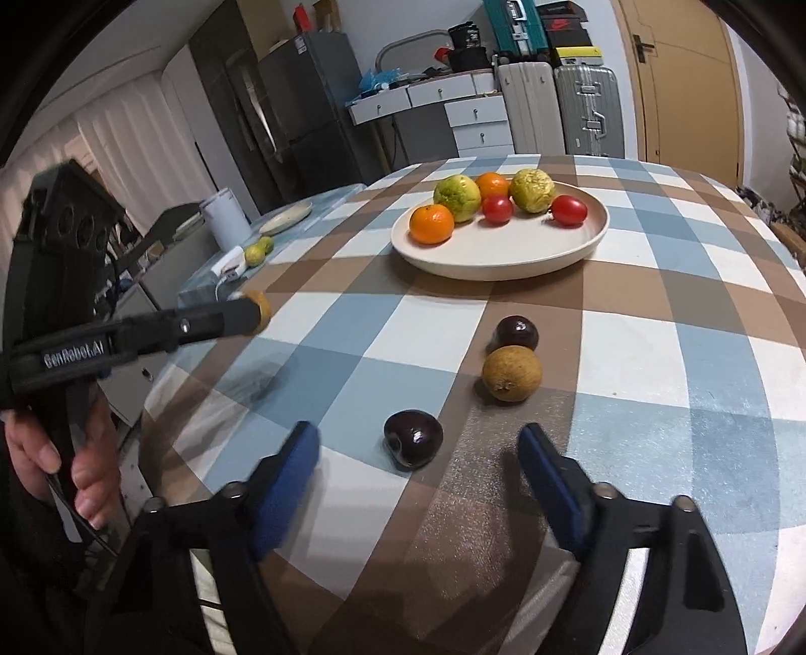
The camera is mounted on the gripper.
left or right: which way does the white canister seen at 225,214 go to reach the cream plate seen at 504,270?
A) left
B) right
B
If the robot picked up the dark purple fruit seen at 413,439 and set it down at the cream plate seen at 504,270, would the object move farther from the camera or closer to the camera?
A) closer
B) farther
B
quick one: in the image, would the cream plate seen at 504,270 go down or up to get to the dark purple fruit seen at 413,439?
A) down
B) up
A
Okay, so there's the dark purple fruit seen at 413,439. Is the white canister seen at 225,214 closer to the camera than that, or farther?
A) farther
B) closer
A
What horizontal direction, left or right, takes the white canister seen at 225,214 to the dark purple fruit seen at 413,439 in this picture?
A) right
B) left
A
For grasp planning: is the width of the dark purple fruit seen at 413,439 more than 1 centimeter?
A) Yes
B) No
A
